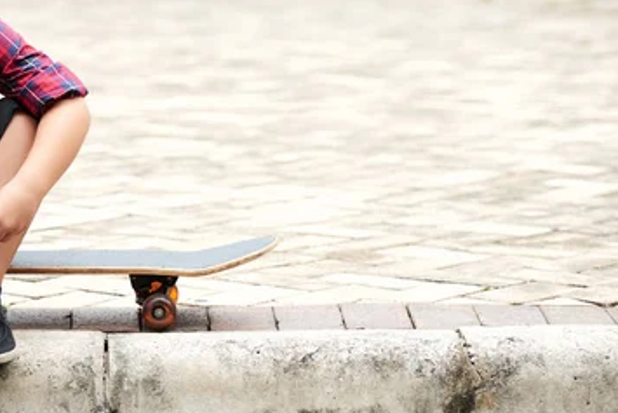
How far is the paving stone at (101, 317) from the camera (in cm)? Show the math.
Edges: (72, 319), (138, 319)
True span ≈ 15.0 cm
Apparent span = 138 - 72 = 66 px
Focal length ≈ 1810 px
Depth = focal length · true span / apparent span = 1810 · 15.0 / 66 = 411.4 cm
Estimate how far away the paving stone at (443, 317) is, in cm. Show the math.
Edges: (410, 316), (477, 316)
True span ≈ 14.8 cm
Apparent span = 477 - 410 = 67 px
Depth = focal length · true span / apparent span = 1810 · 14.8 / 67 = 399.8 cm
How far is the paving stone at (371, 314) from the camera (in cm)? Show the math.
Edges: (342, 315), (409, 316)
True span ≈ 14.9 cm
Apparent span = √((409 - 342)² + (316 - 315)²) = 67 px
Depth = focal length · true span / apparent span = 1810 · 14.9 / 67 = 402.5 cm
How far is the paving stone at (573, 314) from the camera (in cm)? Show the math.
Edges: (539, 307), (617, 323)
True span ≈ 17.8 cm
Apparent span = √((617 - 539)² + (323 - 307)²) = 80 px
Depth = focal length · true span / apparent span = 1810 · 17.8 / 80 = 402.7 cm
